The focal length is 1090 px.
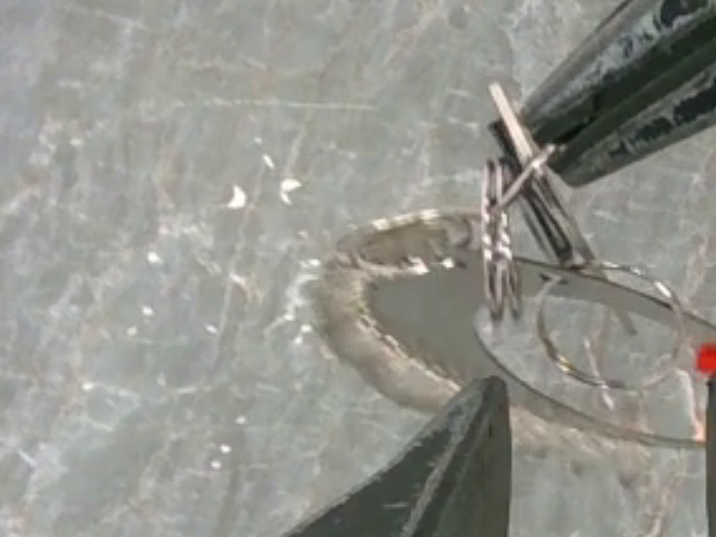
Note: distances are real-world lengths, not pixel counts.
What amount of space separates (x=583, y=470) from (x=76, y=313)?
0.789 ft

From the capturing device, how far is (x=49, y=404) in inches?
20.36

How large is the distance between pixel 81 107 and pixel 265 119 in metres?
0.094

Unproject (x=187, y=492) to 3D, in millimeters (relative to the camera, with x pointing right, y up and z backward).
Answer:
(-67, -94, -484)

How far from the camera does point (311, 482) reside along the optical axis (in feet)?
1.543

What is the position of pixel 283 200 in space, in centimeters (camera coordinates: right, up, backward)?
(-3.1, 3.1, -52.4)

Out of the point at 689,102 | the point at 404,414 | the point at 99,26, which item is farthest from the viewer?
the point at 99,26

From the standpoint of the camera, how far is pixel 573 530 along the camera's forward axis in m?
0.431

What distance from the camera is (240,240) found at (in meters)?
0.523

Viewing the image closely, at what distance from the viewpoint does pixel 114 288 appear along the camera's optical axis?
53.0 cm

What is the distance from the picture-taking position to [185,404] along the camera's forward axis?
50.0 centimetres

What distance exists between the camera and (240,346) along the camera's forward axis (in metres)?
0.502

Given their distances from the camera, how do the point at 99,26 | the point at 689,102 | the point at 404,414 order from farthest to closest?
the point at 99,26
the point at 404,414
the point at 689,102

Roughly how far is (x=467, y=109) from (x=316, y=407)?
15.4 centimetres

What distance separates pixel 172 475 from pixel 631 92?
401 mm

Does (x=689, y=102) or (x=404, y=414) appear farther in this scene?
(x=404, y=414)

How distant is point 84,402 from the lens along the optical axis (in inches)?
20.20

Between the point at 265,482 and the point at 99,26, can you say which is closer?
the point at 265,482

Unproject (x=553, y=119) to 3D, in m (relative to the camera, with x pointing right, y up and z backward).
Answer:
(0.023, 0.017, -0.125)

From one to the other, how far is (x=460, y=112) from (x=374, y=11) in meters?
0.075

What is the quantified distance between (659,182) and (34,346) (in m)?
0.288

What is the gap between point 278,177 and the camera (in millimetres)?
530
